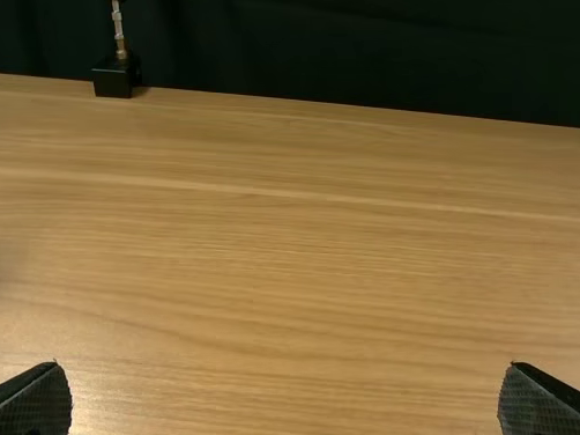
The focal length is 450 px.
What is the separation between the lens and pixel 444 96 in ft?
2.23

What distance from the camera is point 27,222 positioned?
352 mm

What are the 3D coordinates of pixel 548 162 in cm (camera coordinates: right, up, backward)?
(29.7, 6.3, -51.7)

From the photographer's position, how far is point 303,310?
0.30m

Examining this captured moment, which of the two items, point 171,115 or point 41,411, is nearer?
point 41,411

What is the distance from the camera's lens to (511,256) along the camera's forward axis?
37.1 cm

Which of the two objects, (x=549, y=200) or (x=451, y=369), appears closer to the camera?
(x=451, y=369)

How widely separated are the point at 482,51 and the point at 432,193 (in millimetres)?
323

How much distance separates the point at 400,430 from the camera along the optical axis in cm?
23.9

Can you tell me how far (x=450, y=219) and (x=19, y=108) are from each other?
1.616ft

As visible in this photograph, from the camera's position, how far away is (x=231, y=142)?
489 millimetres

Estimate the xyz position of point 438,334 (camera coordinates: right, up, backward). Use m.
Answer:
(0.098, -0.077, -0.296)

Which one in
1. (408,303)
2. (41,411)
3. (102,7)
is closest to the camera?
(41,411)

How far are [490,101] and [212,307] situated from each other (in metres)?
0.57

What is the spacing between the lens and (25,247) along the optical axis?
32.9 centimetres

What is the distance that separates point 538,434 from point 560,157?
0.54m

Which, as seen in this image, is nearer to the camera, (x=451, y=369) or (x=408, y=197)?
(x=451, y=369)

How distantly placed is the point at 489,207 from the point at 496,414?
227 mm

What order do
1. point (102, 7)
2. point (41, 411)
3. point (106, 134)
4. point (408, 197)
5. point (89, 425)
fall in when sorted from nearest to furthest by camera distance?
point (41, 411) < point (89, 425) < point (408, 197) < point (106, 134) < point (102, 7)

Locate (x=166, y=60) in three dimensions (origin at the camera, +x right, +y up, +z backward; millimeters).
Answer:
(-194, 247, -705)

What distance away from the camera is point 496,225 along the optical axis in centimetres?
40.6

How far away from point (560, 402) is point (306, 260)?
27.3 cm

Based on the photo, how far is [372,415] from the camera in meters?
0.24
